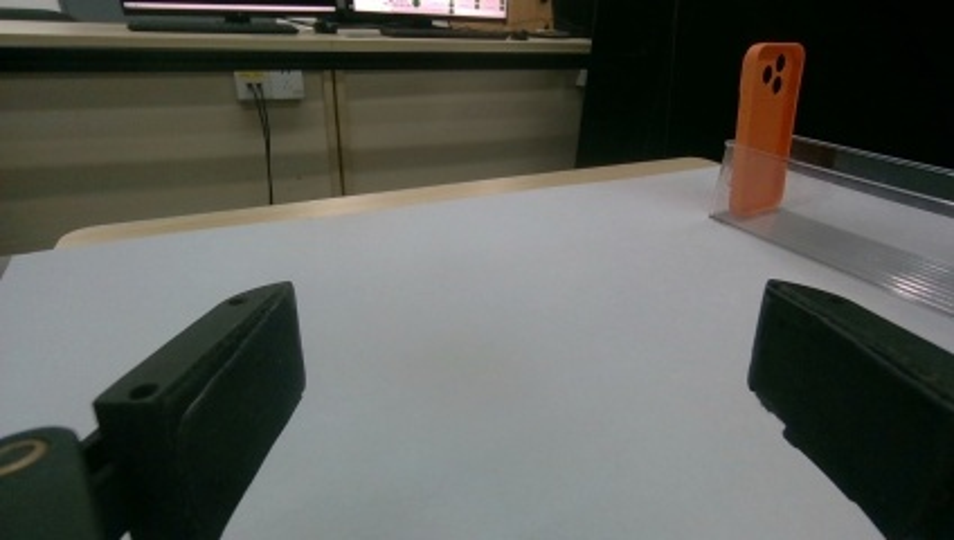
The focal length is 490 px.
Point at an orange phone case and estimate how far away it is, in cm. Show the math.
Location: (772, 61)
Endpoints: (749, 214), (776, 43)
Span in pixels = √((776 - 749)² + (214 - 43)²) = 173 px
True span ≈ 15.2 cm
Depth = focal length · true span / span in pixels = 490 · 15.2 / 173 = 43.1 cm
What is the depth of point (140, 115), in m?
1.204
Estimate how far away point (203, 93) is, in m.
1.248
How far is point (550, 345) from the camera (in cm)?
28.4
